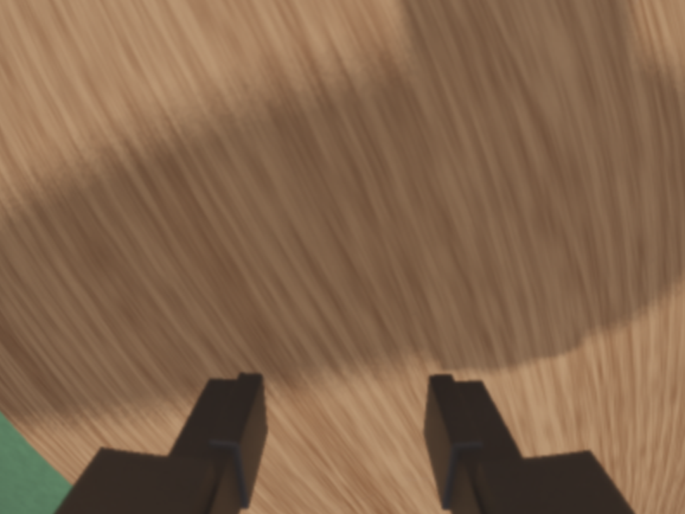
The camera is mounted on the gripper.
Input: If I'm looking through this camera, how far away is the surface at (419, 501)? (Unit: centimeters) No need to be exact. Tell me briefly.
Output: Close to 17 centimetres.
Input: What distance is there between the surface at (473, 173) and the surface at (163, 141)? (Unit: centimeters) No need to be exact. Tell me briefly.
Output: Approximately 8 centimetres.
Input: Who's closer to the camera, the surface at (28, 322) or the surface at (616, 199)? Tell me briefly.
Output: Going with the surface at (616, 199).
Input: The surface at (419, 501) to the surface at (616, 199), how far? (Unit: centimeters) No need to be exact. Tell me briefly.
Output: ~14 centimetres
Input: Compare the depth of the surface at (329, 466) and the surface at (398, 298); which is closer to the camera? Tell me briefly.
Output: The surface at (398, 298) is closer to the camera.
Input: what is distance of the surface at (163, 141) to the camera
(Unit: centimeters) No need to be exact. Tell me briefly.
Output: Maybe 11 centimetres.
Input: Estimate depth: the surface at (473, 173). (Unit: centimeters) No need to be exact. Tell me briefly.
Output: It's about 11 centimetres away.
